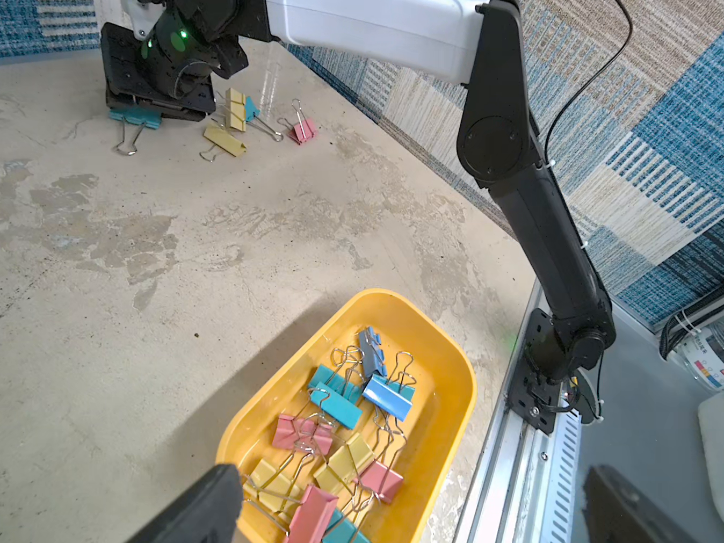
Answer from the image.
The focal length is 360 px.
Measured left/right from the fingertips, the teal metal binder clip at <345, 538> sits 2 inches left.
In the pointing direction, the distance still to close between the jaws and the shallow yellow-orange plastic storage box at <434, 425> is 9 inches.
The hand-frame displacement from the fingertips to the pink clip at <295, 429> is 4 inches left, 7 inches down and 7 inches forward.
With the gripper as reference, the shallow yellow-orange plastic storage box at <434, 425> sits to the right.
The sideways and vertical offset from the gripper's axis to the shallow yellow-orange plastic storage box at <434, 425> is 1 inch right and 9 inches down.
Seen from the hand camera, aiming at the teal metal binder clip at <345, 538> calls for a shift down.
